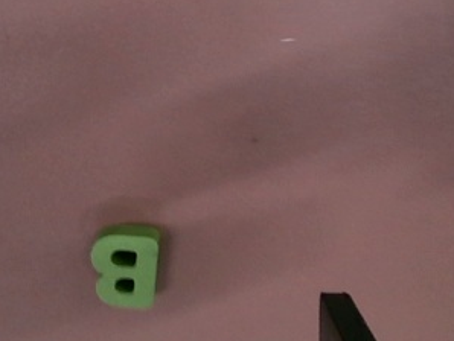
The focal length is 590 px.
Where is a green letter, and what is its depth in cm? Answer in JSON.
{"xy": [125, 248], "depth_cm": 21.6}
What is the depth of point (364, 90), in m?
0.21
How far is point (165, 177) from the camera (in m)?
0.22
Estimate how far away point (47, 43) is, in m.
0.20
